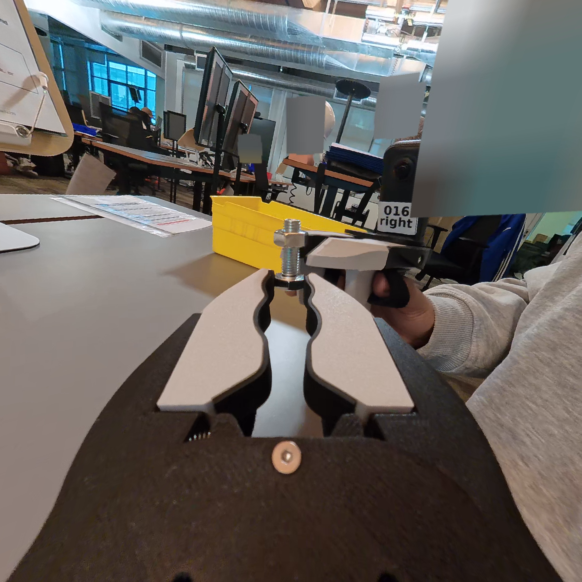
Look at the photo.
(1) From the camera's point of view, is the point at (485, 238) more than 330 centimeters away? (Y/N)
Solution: N
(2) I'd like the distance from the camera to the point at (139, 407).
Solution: 6 centimeters
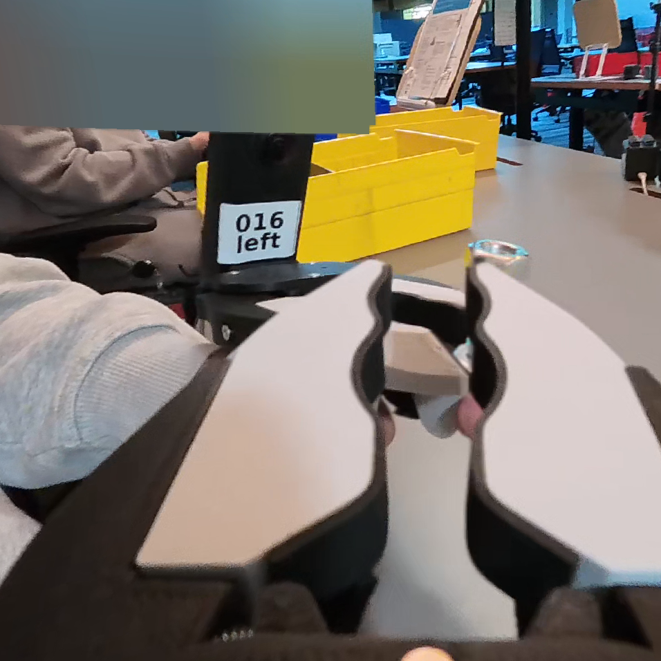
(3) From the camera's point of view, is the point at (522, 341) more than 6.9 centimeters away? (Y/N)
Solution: Y
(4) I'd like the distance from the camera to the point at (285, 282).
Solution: 24 centimeters
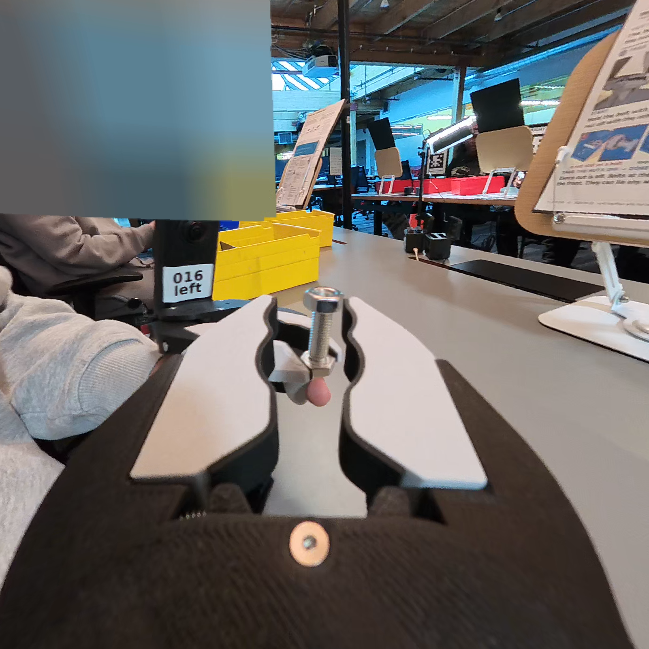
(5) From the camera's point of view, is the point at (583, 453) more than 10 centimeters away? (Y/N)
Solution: Y
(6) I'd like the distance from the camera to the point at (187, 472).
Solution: 6 centimeters
